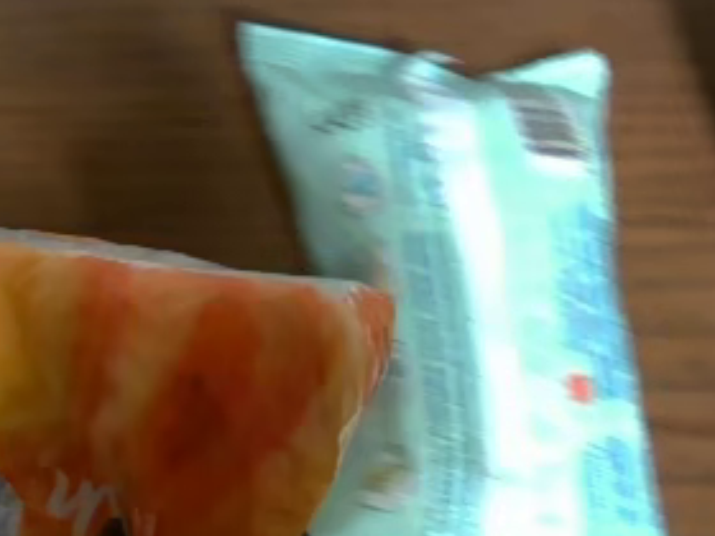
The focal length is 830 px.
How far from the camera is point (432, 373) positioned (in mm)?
154

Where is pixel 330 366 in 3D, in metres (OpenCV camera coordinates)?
(-0.003, 0.010, 0.084)

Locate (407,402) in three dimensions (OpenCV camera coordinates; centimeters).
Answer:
(0.8, 2.4, 15.3)

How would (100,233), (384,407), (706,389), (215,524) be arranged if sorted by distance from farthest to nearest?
(706,389) > (100,233) > (384,407) > (215,524)

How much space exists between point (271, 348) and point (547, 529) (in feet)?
0.305

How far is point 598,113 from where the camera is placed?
8.58 inches

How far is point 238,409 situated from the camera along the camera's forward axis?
80 mm

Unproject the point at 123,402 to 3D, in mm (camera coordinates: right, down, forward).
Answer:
(-24, 14, 81)

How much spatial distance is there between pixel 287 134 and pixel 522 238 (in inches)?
2.09

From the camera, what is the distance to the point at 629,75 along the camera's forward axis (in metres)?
0.225

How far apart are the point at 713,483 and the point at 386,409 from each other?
3.54 inches

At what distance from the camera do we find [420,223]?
0.163 metres

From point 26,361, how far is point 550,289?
107 millimetres

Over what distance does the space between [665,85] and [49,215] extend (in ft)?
0.509

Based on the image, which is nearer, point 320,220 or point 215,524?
point 215,524

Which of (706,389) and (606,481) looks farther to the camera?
(706,389)

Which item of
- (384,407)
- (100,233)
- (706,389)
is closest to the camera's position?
(384,407)

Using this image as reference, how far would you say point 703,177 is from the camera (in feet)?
0.727

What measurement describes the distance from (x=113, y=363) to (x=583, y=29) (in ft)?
0.586

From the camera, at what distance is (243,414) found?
8.0 centimetres

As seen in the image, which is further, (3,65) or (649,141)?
(649,141)

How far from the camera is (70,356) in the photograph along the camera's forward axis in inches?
3.33

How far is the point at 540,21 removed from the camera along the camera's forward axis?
0.732 feet
